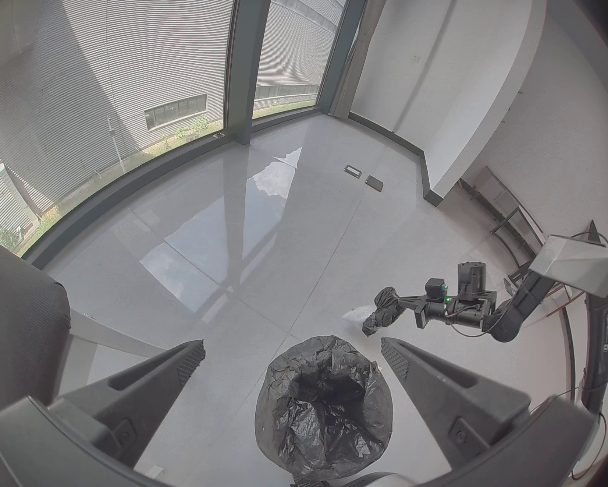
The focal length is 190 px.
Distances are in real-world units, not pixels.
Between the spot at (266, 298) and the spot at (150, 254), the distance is 43 centimeters.
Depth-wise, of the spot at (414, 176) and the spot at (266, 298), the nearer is the spot at (266, 298).
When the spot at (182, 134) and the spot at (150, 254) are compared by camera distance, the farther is the spot at (182, 134).
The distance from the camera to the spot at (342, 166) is 124 centimeters.
